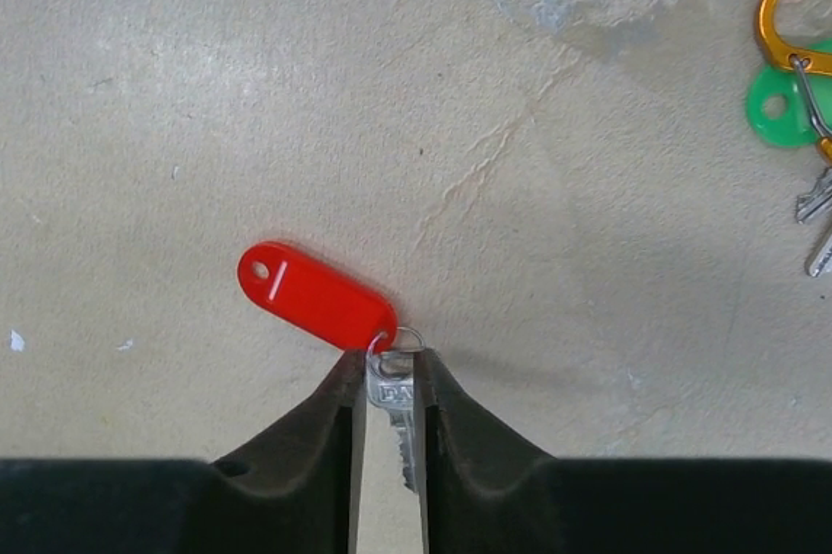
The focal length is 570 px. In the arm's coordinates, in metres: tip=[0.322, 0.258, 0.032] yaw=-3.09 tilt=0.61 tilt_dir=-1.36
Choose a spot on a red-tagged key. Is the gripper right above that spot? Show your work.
Red-tagged key: pixel (393, 399)
Spot straight below the gripper: (395, 342)
Gap right in the picture ~ 0.000 m
Gap up in the picture ~ -0.017 m
Picture right, in the arm's axes = (cos(yaw), sin(yaw)) = (cos(-3.09), sin(-3.09)) = (-0.999, -0.052)
Picture up, in the arm's axes = (-sin(yaw), cos(yaw)) = (0.052, -0.999)
Move = gap right * picture right + gap up * picture up = 0.000 * (-0.999, -0.052) + (-0.017) * (0.052, -0.999) = (-0.001, 0.017) m
Target = tip + move = (0.322, 0.258) + (-0.001, 0.017) = (0.321, 0.275) m
Length of the move = sqrt((-0.001)**2 + 0.017**2) = 0.017 m
Lined up (within 0.02 m)? 0.017 < 0.02, so yes
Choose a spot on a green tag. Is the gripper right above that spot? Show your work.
Green tag: pixel (786, 99)
Spot straight below the gripper: (395, 342)
Gap right in the picture ~ 0.095 m
Gap up in the picture ~ 0.064 m
Picture right, in the arm's axes = (cos(yaw), sin(yaw)) = (cos(-3.09), sin(-3.09)) = (-0.999, -0.052)
Picture up, in the arm's axes = (-sin(yaw), cos(yaw)) = (0.052, -0.999)
Move = gap right * picture right + gap up * picture up = 0.095 * (-0.999, -0.052) + 0.064 * (0.052, -0.999) = (-0.092, -0.069) m
Target = tip + move = (0.322, 0.258) + (-0.092, -0.069) = (0.230, 0.189) m
Length of the move = sqrt((-0.092)**2 + (-0.069)**2) = 0.115 m
Lined up (within 0.02 m)? 0.115 >= 0.02, so no
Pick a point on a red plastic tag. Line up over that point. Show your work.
Red plastic tag: pixel (314, 297)
Spot straight below the gripper: (395, 342)
Gap right in the picture ~ -0.022 m
Gap up in the picture ~ 0.013 m
Picture right, in the arm's axes = (cos(yaw), sin(yaw)) = (cos(-3.09), sin(-3.09)) = (-0.999, -0.052)
Picture up, in the arm's axes = (-sin(yaw), cos(yaw)) = (0.052, -0.999)
Move = gap right * picture right + gap up * picture up = -0.022 * (-0.999, -0.052) + 0.013 * (0.052, -0.999) = (0.023, -0.012) m
Target = tip + move = (0.322, 0.258) + (0.023, -0.012) = (0.345, 0.246) m
Length of the move = sqrt(0.023**2 + (-0.012)**2) = 0.026 m
Lined up to begin with (within 0.02 m)? 0.026 >= 0.02, so no
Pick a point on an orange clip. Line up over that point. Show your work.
Orange clip: pixel (792, 10)
Spot straight below the gripper: (395, 342)
Gap right in the picture ~ 0.093 m
Gap up in the picture ~ 0.083 m
Picture right, in the arm's axes = (cos(yaw), sin(yaw)) = (cos(-3.09), sin(-3.09)) = (-0.999, -0.052)
Picture up, in the arm's axes = (-sin(yaw), cos(yaw)) = (0.052, -0.999)
Move = gap right * picture right + gap up * picture up = 0.093 * (-0.999, -0.052) + 0.083 * (0.052, -0.999) = (-0.089, -0.088) m
Target = tip + move = (0.322, 0.258) + (-0.089, -0.088) = (0.233, 0.170) m
Length of the move = sqrt((-0.089)**2 + (-0.088)**2) = 0.125 m
Lined up to begin with (within 0.02 m)? 0.125 >= 0.02, so no
